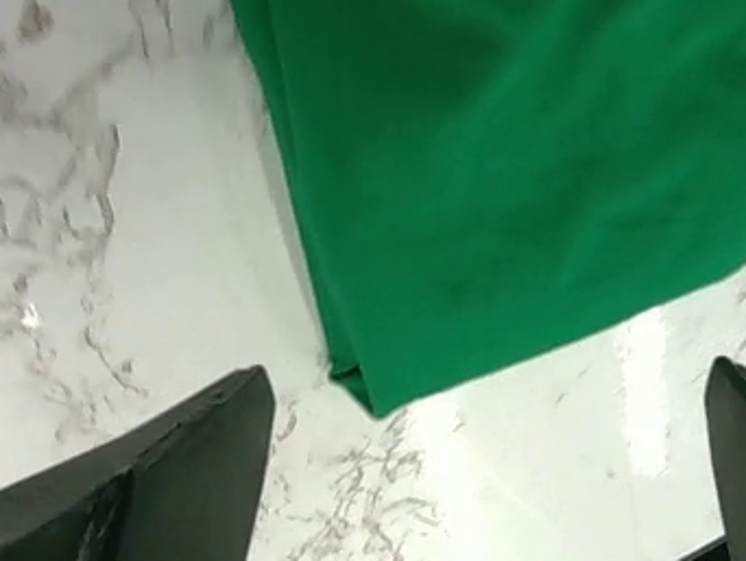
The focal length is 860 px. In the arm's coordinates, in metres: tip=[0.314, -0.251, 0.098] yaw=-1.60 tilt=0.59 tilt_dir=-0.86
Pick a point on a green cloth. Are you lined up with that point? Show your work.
Green cloth: at (542, 44)
Where the gripper would land: (367, 242)
Gap right in the image ≈ 0.044 m
Gap up in the image ≈ 0.042 m
Image right, in the arm's axes = (cos(yaw), sin(yaw)) = (cos(-1.60), sin(-1.60)) = (-0.029, -1.000)
Image up, in the arm's axes = (-sin(yaw), cos(yaw)) = (1.000, -0.029)
Move = gap right × image right + gap up × image up = 0.044 × (-0.029, -1.000) + 0.042 × (1.000, -0.029) = (0.041, -0.045) m
Goal = tip + move = (0.314, -0.251) + (0.041, -0.045) = (0.355, -0.296) m
Distance to move = √(0.041² + (-0.045)²) = 0.061 m
Lined up (within 0.02 m)? 0.061 ≥ 0.02, so no
